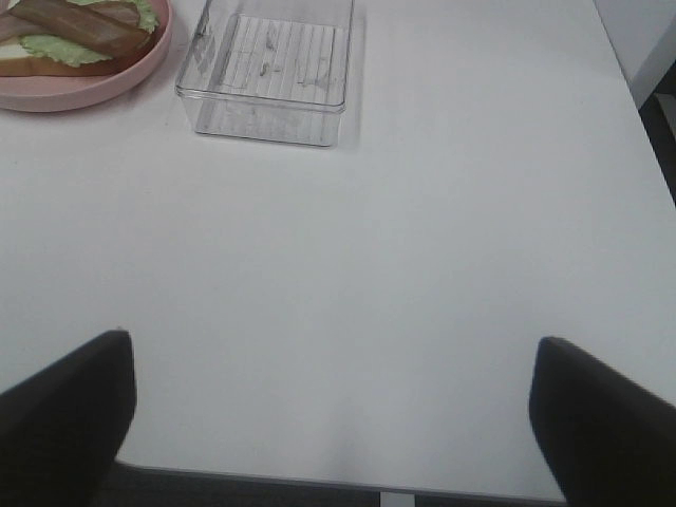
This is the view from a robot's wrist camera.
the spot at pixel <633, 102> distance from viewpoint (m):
0.506
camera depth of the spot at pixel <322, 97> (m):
0.479
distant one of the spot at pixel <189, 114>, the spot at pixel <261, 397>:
spot at pixel <189, 114>
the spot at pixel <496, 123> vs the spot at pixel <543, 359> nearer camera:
spot at pixel <543, 359>
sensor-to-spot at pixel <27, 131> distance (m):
0.429
